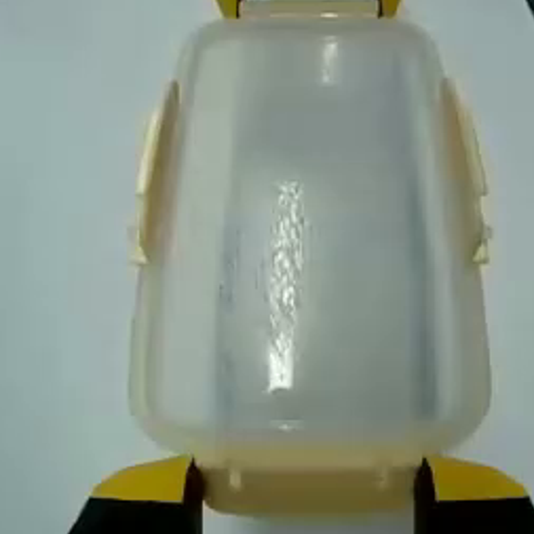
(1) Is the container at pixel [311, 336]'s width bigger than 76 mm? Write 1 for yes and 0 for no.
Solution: 1
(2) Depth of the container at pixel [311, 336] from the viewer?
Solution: 132 mm
